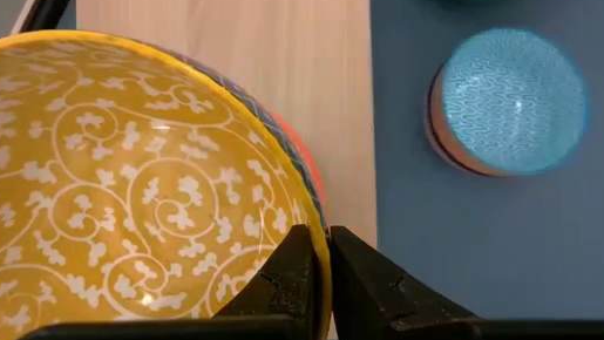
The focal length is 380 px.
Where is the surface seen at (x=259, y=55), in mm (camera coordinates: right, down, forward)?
(-27, -72, 241)

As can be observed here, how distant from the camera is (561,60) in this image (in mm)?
304

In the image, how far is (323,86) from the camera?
24.2 cm

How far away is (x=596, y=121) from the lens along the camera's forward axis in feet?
1.30

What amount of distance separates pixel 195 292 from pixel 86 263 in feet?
0.14

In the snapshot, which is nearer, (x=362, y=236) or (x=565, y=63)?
(x=362, y=236)

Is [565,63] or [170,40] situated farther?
[565,63]

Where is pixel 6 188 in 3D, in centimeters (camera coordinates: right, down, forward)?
(-10.0, 0.6, 12.3)

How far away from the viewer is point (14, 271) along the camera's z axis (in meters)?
0.12

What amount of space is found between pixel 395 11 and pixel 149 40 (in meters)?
0.27

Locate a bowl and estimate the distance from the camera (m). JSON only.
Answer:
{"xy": [95, 187], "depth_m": 0.136}

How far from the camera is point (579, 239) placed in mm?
387

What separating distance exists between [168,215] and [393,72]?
0.32m

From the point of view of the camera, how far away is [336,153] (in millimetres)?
240

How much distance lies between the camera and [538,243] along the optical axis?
388 mm

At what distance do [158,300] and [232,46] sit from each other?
0.16 meters

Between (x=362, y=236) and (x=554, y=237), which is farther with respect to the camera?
(x=554, y=237)

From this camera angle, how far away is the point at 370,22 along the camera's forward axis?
0.24 meters
